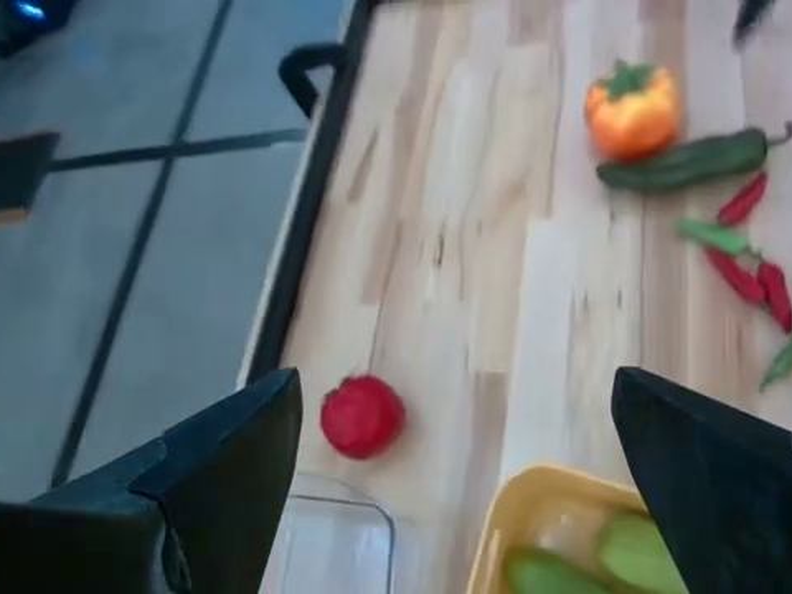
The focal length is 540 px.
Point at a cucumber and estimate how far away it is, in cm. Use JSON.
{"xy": [692, 159], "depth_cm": 43.1}
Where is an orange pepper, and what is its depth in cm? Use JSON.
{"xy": [632, 106], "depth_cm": 43.0}
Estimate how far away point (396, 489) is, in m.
0.442
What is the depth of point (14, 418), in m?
1.920
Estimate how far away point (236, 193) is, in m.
1.933
